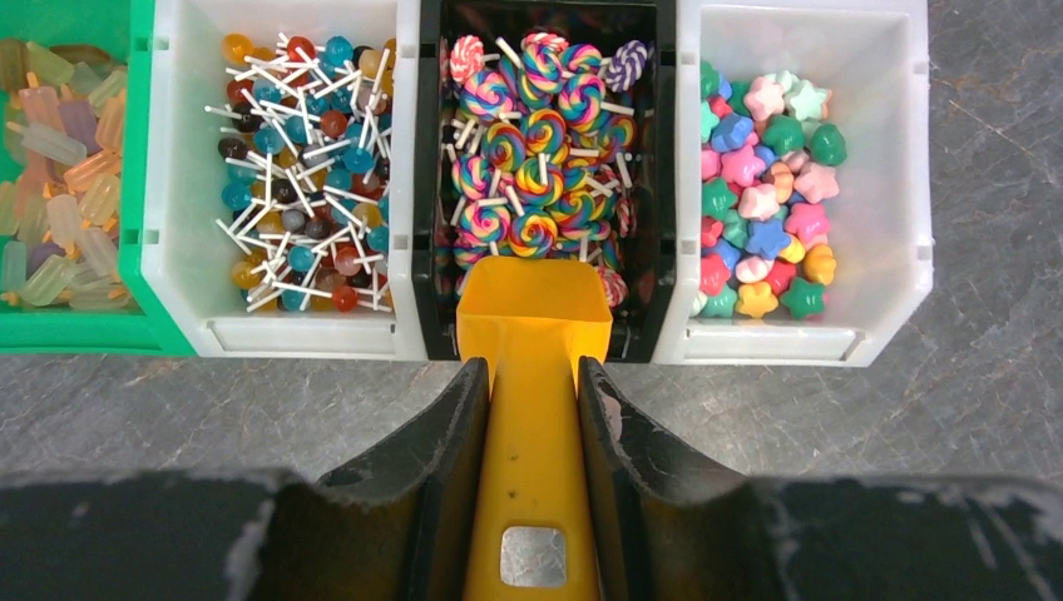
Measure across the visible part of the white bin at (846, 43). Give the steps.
Real size ≈ 11.9 cm
Opposite edges: (678, 180), (928, 184)
Size in the image = √((928 - 678)² + (184 - 180)²) = 250 px
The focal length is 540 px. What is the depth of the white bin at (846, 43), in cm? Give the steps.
Depth = focal length × real size / size in the image = 540 × 11.9 / 250 = 25.7 cm
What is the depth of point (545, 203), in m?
0.29
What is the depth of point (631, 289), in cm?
29.0
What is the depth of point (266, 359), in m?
0.32
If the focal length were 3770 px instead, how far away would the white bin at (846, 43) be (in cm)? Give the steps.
Depth = focal length × real size / size in the image = 3770 × 11.9 / 250 = 179.5 cm
